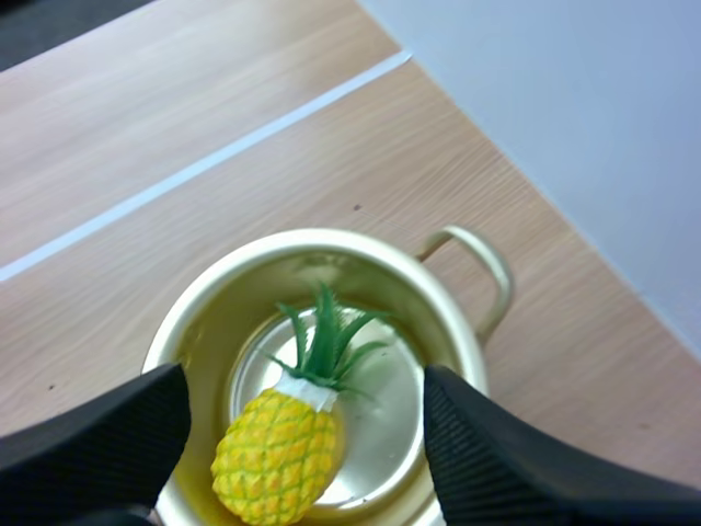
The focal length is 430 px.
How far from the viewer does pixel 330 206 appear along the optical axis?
322 mm

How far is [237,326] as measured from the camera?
25.2 cm

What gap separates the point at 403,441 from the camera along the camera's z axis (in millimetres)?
245

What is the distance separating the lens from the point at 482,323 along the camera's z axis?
10.73 inches

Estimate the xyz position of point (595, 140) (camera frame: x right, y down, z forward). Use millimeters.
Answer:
(135, -71, 235)

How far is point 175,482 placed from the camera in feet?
0.624

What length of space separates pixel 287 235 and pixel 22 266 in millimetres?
243

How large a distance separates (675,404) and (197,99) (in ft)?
1.389

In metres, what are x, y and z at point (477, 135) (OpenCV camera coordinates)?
(0.097, -0.103, 0.332)

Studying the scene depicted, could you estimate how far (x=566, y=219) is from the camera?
0.294 meters

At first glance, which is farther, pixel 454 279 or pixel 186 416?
pixel 454 279

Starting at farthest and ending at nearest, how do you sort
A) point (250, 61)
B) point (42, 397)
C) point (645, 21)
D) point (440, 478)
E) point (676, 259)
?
1. point (250, 61)
2. point (42, 397)
3. point (676, 259)
4. point (645, 21)
5. point (440, 478)

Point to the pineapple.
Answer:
(276, 452)

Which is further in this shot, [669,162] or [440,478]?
[669,162]

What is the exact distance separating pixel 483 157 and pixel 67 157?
13.93 inches

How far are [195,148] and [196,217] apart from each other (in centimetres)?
6.9

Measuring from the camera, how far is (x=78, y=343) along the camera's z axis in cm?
29.8

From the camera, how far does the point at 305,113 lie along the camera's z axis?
0.362 m
